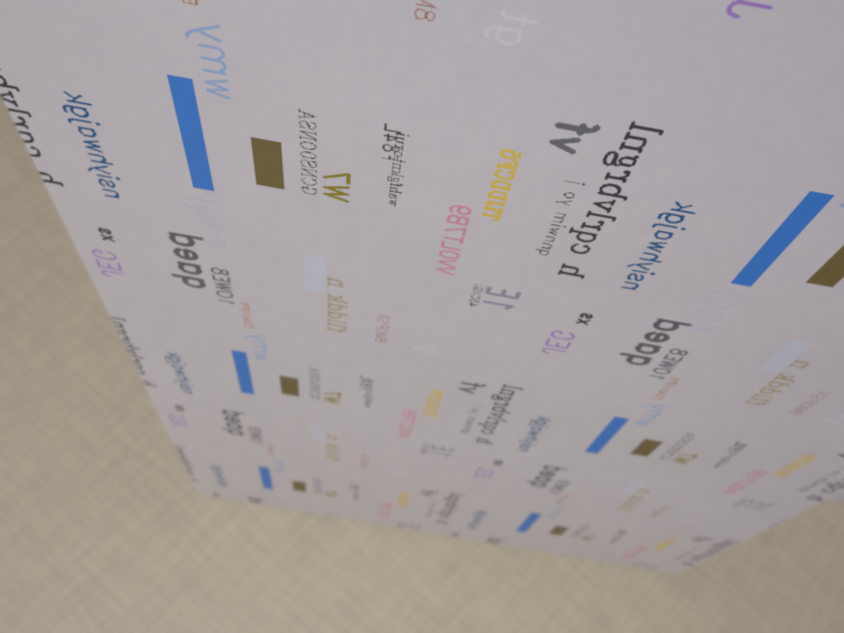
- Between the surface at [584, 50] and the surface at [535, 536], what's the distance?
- roughly 24.5cm
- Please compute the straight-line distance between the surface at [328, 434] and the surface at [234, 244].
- roughly 10.2cm
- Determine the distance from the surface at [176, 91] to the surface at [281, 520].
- roughly 24.0cm
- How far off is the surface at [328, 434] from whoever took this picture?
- roughly 25.2cm
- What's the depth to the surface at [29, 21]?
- roughly 11.7cm
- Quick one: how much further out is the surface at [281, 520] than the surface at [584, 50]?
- roughly 22.9cm
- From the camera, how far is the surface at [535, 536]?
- roughly 32.2cm
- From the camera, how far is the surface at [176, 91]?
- roughly 12.6cm
